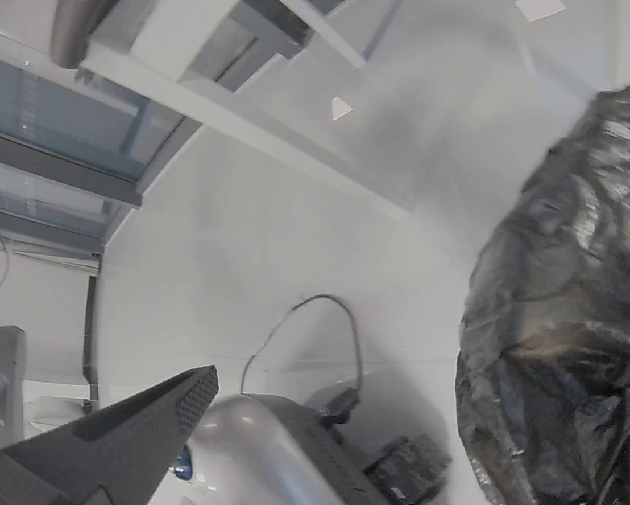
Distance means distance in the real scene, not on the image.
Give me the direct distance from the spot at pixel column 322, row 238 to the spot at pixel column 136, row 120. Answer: Roughly 1.208 m
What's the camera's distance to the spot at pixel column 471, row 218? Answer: Roughly 0.348 m
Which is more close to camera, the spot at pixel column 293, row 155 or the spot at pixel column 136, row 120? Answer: The spot at pixel column 293, row 155
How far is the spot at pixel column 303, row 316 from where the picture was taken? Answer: Roughly 0.548 m
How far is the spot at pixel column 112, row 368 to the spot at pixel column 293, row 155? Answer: Roughly 2.002 m
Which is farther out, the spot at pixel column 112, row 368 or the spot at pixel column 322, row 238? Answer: The spot at pixel column 112, row 368
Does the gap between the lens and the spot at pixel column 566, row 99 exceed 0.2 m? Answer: Yes
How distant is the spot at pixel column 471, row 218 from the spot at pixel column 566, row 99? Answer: Roughly 0.209 m
